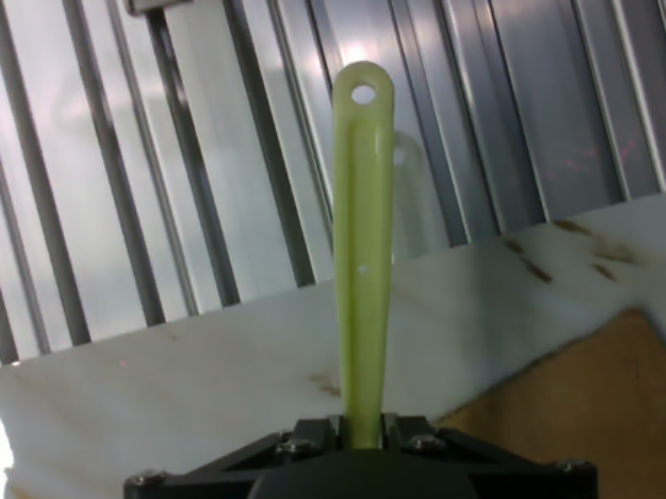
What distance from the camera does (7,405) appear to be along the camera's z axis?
13.38 inches

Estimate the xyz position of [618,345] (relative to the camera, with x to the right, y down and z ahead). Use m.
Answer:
(0.134, 0.045, 0.301)

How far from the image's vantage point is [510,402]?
12.08 inches

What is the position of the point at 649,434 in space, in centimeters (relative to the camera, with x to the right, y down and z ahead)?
(14.7, 8.6, 29.8)

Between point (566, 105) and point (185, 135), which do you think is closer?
point (566, 105)

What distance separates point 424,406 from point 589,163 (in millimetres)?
142

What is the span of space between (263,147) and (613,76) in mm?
173

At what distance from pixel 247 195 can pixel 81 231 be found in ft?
0.280

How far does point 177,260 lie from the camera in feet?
1.090

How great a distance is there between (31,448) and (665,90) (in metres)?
0.356

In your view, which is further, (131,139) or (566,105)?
(131,139)

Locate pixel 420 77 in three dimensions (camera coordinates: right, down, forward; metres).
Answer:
(0.043, -0.084, 0.319)

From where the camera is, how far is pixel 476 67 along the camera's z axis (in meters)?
0.316

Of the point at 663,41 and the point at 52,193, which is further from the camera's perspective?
the point at 52,193

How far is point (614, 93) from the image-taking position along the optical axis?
308 mm

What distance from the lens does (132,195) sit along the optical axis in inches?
13.19

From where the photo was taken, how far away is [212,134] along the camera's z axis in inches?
13.02

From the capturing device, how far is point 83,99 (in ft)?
1.109

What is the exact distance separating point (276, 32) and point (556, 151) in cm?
15.0

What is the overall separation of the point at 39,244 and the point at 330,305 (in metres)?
0.149

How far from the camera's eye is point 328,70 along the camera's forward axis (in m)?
0.324
